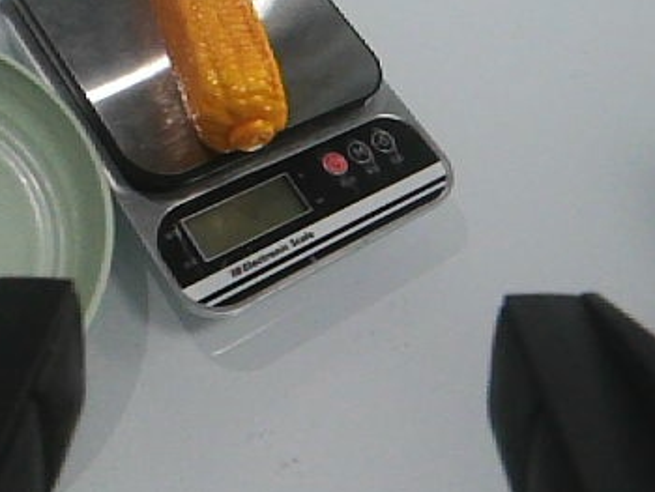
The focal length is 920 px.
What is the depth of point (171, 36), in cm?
38.6
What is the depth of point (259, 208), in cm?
38.9
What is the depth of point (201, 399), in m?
0.361
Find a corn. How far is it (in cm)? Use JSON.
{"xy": [214, 34], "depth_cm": 36.8}
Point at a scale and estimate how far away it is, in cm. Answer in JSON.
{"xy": [234, 225], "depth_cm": 38.1}
